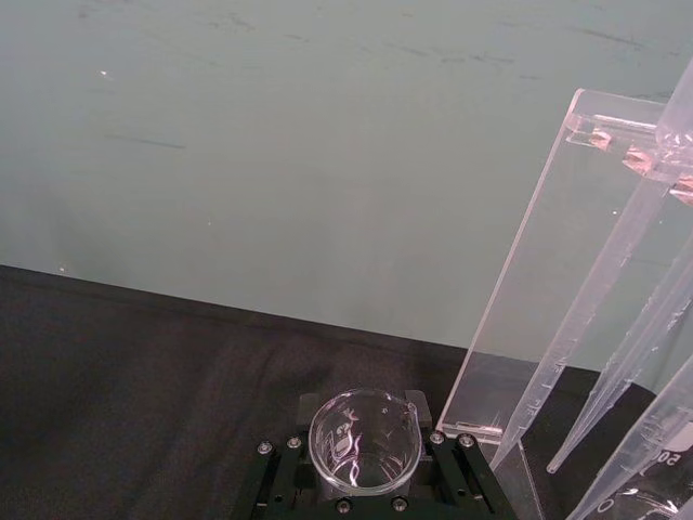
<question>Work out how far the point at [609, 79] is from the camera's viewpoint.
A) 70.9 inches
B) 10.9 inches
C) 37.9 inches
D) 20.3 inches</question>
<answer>D) 20.3 inches</answer>
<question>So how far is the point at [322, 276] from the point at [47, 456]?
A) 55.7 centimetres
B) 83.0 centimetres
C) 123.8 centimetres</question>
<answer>A) 55.7 centimetres</answer>
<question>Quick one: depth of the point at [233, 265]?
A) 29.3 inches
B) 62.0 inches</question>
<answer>A) 29.3 inches</answer>
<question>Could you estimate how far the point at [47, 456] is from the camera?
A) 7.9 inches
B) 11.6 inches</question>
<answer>A) 7.9 inches</answer>
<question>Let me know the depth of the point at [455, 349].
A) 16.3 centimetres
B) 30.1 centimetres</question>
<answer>B) 30.1 centimetres</answer>
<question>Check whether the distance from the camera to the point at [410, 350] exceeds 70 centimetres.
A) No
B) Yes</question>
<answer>A) No</answer>
